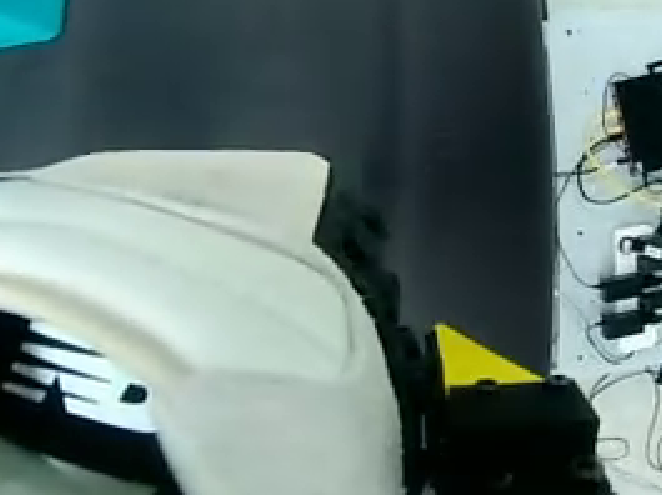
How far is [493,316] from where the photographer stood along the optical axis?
394 mm

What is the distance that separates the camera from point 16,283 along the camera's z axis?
0.077 metres

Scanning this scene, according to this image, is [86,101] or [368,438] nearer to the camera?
[368,438]

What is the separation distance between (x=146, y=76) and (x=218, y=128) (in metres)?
0.081

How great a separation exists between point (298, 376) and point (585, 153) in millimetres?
1047

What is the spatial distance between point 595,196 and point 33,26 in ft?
3.289

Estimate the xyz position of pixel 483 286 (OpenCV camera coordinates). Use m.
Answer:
(0.115, 0.032, 0.391)

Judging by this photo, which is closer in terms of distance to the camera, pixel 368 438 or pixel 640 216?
pixel 368 438

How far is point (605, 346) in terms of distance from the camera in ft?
3.340

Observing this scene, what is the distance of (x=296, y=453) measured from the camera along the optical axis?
73mm

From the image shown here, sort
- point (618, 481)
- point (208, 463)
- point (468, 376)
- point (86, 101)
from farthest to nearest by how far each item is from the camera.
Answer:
1. point (618, 481)
2. point (86, 101)
3. point (468, 376)
4. point (208, 463)

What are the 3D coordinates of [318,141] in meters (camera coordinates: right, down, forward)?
(-0.010, -0.079, 0.390)

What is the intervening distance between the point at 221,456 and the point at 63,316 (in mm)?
33

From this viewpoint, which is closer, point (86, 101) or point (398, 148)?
point (398, 148)

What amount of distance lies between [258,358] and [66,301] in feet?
0.105

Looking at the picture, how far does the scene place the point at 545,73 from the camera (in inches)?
14.21

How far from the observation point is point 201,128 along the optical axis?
1.322 ft

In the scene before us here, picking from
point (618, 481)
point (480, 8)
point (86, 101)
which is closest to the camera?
point (480, 8)

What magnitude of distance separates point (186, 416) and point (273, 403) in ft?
0.043

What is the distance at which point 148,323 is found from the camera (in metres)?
0.077

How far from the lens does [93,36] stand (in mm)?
405

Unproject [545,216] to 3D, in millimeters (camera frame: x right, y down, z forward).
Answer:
(162, -20, 376)

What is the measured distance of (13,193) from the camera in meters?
0.086
